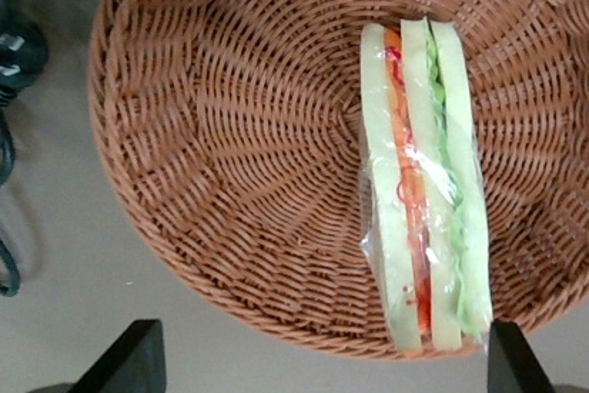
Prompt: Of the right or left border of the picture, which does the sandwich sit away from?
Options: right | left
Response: left

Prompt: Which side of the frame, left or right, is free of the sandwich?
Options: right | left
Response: left

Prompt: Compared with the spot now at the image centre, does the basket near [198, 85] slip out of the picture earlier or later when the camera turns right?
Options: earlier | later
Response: earlier

